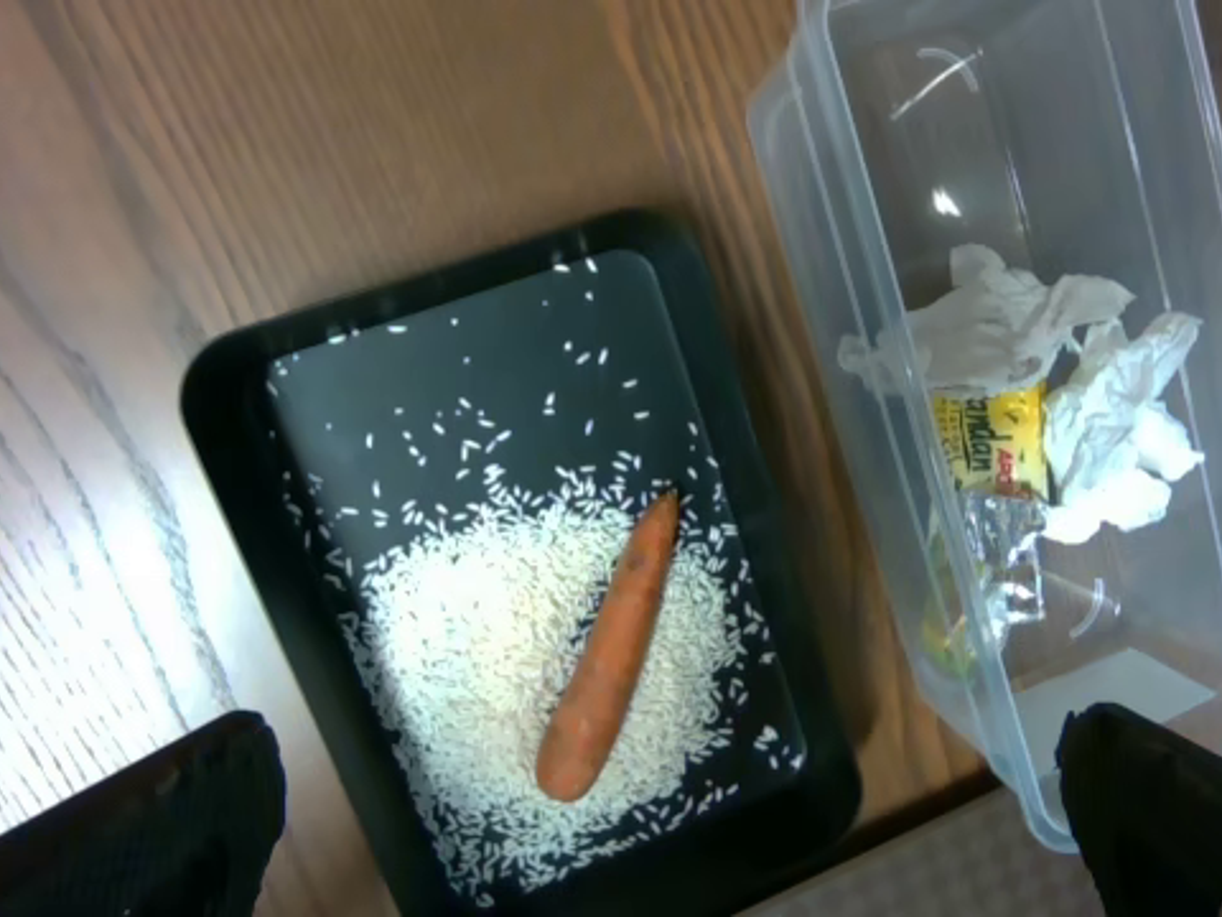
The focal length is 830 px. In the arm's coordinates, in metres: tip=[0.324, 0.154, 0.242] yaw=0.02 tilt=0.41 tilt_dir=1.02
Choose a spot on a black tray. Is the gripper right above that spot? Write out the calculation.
Black tray: pixel (288, 396)
Spot straight below the gripper: (522, 473)
Gap right in the image ≈ -0.088 m
Gap up in the image ≈ 0.032 m
Image right, in the arm's axes = (cos(yaw), sin(yaw)) = (cos(0.02), sin(0.02)) = (1.000, 0.020)
Image up, in the arm's axes = (-sin(yaw), cos(yaw)) = (-0.020, 1.000)
Move = gap right × image right + gap up × image up = -0.088 × (1.000, 0.020) + 0.032 × (-0.020, 1.000) = (-0.089, 0.030) m
Target = tip + move = (0.324, 0.154) + (-0.089, 0.030) = (0.235, 0.184) m
Length of the move = √((-0.089)² + 0.030²) = 0.094 m
Lined up (within 0.02 m)? 0.094 ≥ 0.02, so no
